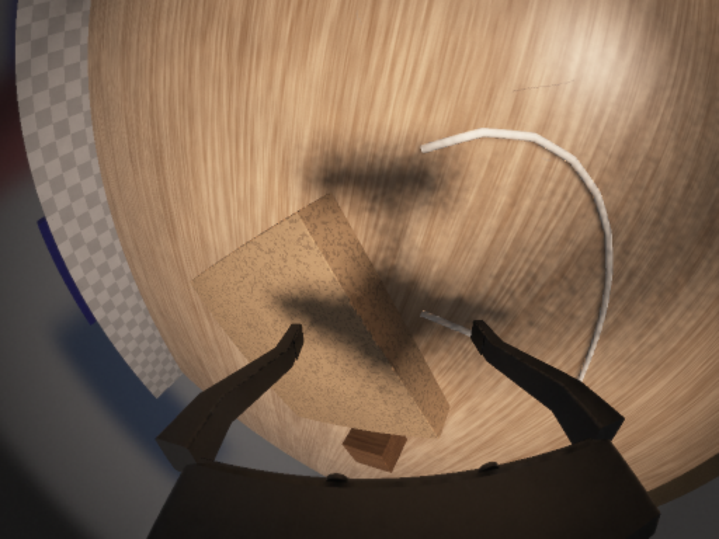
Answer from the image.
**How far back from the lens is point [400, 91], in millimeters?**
Around 128 mm

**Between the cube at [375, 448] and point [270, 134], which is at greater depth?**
The cube at [375, 448]

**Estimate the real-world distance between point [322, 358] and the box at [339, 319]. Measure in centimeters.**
Around 6 cm

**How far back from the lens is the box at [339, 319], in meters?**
Around 0.19 m

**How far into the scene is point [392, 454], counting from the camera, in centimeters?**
Around 29 cm

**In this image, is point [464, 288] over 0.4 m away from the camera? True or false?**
False

